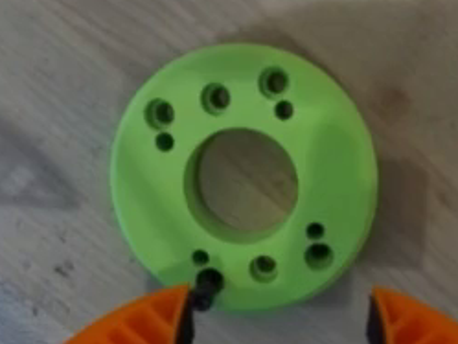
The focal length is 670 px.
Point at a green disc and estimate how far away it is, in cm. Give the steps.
Pixel: (236, 87)
Edge pixels: (111, 177), (376, 177)
Size in the image = 376 - 111 = 265 px
True size ≈ 8.8 cm
Depth = focal length * true size / size in the image = 670 * 8.8 / 265 = 22.2 cm
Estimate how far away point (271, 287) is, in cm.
23.1
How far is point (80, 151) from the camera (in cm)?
24.4
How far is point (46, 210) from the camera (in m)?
0.251
